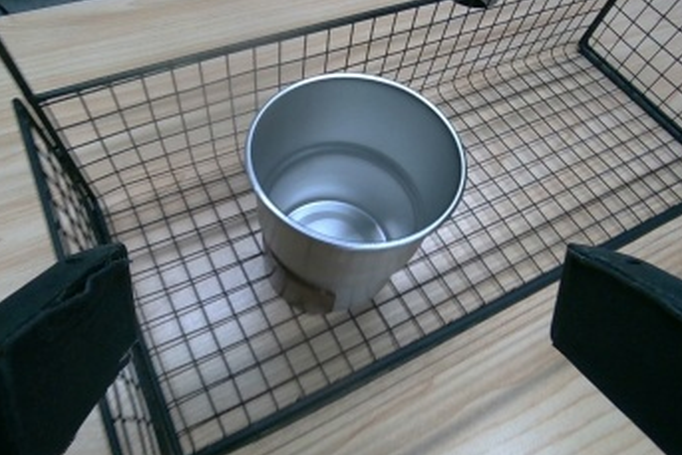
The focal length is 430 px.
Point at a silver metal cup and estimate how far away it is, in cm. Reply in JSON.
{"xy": [354, 155], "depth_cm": 20.6}
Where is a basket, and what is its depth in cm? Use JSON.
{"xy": [567, 78], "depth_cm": 31.0}
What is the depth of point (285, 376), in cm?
19.7
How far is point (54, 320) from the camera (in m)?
0.062
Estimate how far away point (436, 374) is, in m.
0.203
